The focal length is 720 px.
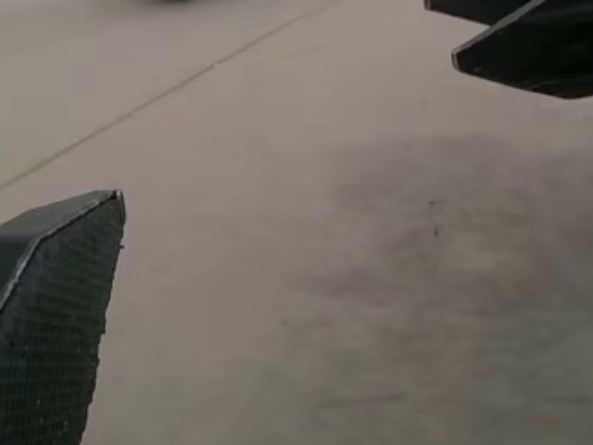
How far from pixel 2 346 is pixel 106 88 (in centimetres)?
30.4

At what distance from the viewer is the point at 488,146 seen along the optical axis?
291mm

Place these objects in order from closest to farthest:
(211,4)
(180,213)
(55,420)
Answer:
(55,420), (180,213), (211,4)

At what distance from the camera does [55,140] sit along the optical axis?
31.1cm

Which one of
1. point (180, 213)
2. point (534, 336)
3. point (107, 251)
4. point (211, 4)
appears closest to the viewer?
point (107, 251)

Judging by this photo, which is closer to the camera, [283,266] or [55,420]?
[55,420]

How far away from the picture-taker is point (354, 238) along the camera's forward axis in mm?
246

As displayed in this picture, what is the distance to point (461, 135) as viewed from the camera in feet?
0.981

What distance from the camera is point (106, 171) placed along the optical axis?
290 millimetres

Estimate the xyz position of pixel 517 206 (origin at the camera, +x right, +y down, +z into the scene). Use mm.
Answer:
(80, -6, 257)

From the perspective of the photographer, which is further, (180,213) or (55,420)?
(180,213)

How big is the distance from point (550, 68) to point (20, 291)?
0.132 meters

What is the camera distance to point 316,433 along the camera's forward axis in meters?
0.186

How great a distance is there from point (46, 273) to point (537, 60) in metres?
0.126

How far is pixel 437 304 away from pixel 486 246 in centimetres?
3.4

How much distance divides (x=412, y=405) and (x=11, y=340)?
14.0 centimetres

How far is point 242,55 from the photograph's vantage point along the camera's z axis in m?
0.380

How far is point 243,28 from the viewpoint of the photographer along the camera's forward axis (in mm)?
414

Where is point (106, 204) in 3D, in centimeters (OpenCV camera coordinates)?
(-2.6, -0.3, 9.9)

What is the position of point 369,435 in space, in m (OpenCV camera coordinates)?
(0.018, 0.053, 0.185)

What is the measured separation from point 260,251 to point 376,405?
0.235 ft

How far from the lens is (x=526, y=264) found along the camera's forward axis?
0.764 feet

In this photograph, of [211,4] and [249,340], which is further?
[211,4]
